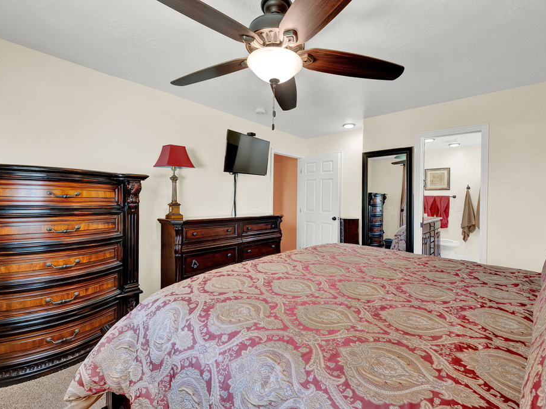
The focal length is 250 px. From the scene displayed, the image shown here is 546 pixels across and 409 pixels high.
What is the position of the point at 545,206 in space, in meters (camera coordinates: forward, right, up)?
(2.42, 2.78, -0.02)

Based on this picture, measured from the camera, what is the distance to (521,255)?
2.55 metres

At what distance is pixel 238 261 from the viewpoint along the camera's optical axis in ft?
10.5

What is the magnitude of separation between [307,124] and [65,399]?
3891 mm

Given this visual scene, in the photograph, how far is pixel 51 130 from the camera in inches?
87.8

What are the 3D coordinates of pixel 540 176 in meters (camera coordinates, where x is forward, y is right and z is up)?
(2.44, 2.76, 0.29)

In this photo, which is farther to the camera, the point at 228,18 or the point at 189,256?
the point at 189,256

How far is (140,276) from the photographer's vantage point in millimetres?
2743

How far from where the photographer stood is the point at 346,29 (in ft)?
5.74

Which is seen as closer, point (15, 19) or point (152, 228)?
point (15, 19)

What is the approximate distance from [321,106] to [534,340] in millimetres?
3087

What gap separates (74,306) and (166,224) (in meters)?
1.08

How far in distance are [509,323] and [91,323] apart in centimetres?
258

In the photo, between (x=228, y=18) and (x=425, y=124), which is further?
(x=425, y=124)

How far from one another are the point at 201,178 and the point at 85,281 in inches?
68.4

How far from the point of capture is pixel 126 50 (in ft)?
6.87

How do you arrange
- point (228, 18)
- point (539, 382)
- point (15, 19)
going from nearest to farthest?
point (539, 382), point (228, 18), point (15, 19)

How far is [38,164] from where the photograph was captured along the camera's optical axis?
2.19 meters

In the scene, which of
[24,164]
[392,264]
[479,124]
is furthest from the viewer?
[479,124]

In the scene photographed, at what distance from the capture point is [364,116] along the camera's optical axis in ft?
11.7

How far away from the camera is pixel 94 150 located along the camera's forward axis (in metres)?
2.46

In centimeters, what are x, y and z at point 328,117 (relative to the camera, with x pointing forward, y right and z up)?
(358, 81, 128)

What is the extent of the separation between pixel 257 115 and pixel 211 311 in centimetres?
326
